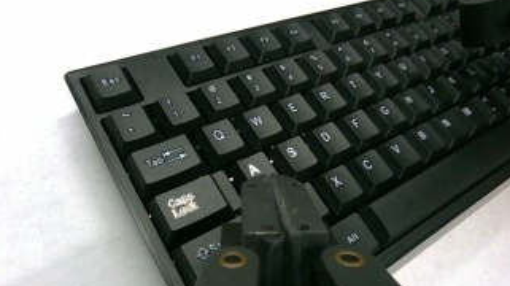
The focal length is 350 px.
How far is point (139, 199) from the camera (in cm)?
11.9
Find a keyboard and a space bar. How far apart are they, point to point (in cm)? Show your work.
Keyboard: at (340, 97), depth: about 15.9 cm
Space bar: at (394, 215), depth: about 13.7 cm
Difference across the image: about 5.4 cm
Depth difference = 15.9 - 13.7 = 2.2 cm
Total distance = sqrt(difference across the image^2 + depth difference^2) = sqrt(5.4^2 + 2.2^2) = 5.8 cm
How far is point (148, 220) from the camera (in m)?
0.12
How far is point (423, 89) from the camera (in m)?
0.18
